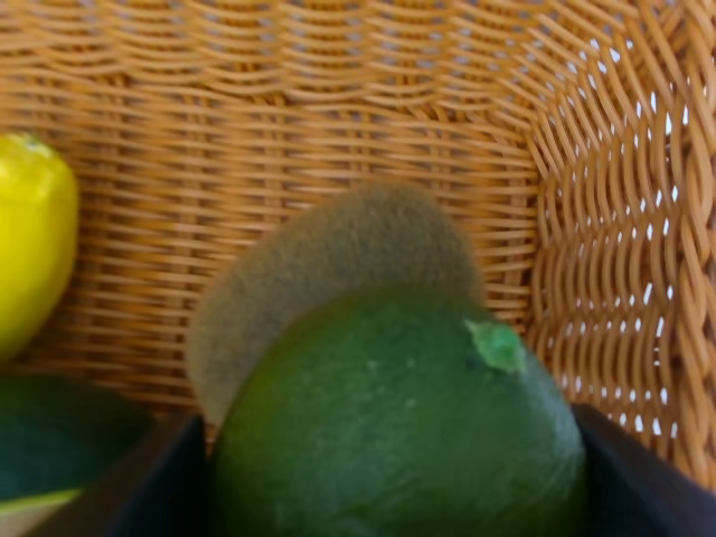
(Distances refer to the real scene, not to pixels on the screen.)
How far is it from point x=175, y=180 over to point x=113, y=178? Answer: 0.8 inches
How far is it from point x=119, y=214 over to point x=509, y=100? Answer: 5.4 inches
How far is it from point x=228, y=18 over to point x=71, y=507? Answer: 6.3 inches
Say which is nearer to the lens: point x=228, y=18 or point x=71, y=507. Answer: point x=71, y=507
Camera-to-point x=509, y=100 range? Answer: 9.2 inches
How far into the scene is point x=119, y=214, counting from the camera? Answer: 9.0 inches
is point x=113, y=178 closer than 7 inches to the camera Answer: no
